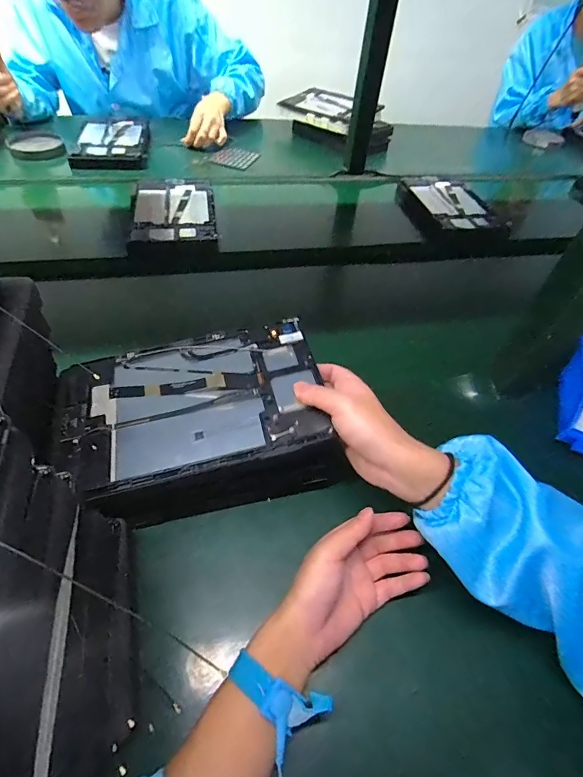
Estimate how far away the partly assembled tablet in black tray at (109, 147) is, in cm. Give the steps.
Opposite edges: (68, 156), (148, 156)
True size ≈ 19.5 cm
Apparent size = 148 - 68 = 80 px
Focal length ≈ 390 px
Distance from the camera = focal length * true size / apparent size = 390 * 19.5 / 80 = 95.1 cm
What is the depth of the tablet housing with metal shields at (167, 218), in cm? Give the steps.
Opposite edges: (127, 247), (218, 247)
True size ≈ 17.7 cm
Apparent size = 218 - 127 = 91 px
Distance from the camera = focal length * true size / apparent size = 390 * 17.7 / 91 = 75.9 cm
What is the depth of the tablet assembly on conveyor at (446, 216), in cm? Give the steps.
Opposite edges: (406, 216), (508, 224)
True size ≈ 22.8 cm
Apparent size = sqrt((508 - 406)^2 + (224 - 216)^2) = 102 px
Distance from the camera = focal length * true size / apparent size = 390 * 22.8 / 102 = 87.2 cm
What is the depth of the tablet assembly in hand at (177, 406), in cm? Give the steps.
Opposite edges: (58, 437), (320, 378)
True size ≈ 25.0 cm
Apparent size = sqrt((320 - 58)^2 + (437 - 378)^2) = 269 px
Distance from the camera = focal length * true size / apparent size = 390 * 25.0 / 269 = 36.2 cm
